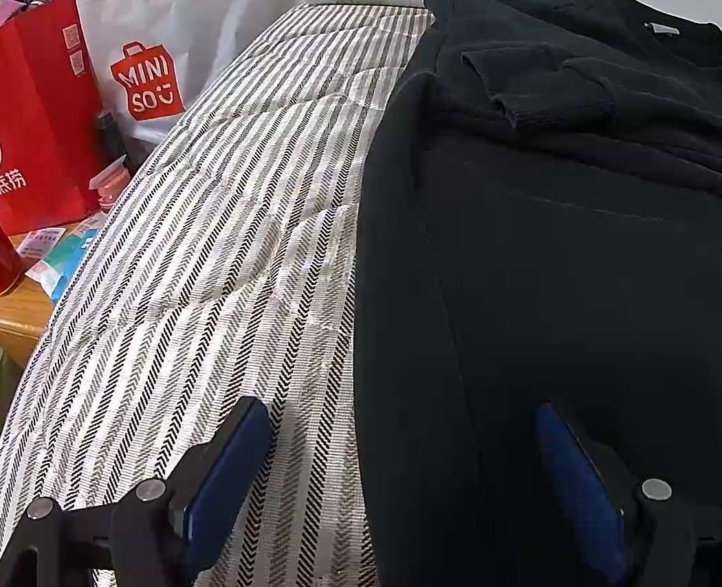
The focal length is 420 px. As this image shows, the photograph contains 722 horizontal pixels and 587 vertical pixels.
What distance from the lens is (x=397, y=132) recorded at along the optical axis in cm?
17.1

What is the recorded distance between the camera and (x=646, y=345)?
123 mm

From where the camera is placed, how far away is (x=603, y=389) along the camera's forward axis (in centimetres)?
11.5

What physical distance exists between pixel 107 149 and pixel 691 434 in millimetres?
582

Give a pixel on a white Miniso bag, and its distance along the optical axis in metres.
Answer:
(169, 20), 0.339 metres

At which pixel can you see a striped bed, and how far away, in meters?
(218, 283), 0.155 meters

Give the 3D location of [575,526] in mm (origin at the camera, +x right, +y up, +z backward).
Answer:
(48, -54, -77)

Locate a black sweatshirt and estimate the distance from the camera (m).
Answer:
(650, 255), 0.146 m

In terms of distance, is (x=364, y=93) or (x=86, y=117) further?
(x=86, y=117)

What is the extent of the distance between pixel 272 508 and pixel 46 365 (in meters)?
0.110

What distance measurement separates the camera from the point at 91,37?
34.4cm

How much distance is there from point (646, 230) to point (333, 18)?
35.5 cm

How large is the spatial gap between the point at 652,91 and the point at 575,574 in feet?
0.801

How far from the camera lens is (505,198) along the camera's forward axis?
16.8 centimetres

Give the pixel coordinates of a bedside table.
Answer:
[7,311]

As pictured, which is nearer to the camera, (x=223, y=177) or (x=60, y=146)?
(x=223, y=177)

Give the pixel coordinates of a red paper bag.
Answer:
(15, 124)

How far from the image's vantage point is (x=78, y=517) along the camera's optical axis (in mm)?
65

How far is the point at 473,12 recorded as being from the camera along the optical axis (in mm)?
282

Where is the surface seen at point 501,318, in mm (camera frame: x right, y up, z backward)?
(46, -8, -133)

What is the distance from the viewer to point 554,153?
186 millimetres

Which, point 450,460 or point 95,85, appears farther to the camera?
point 95,85
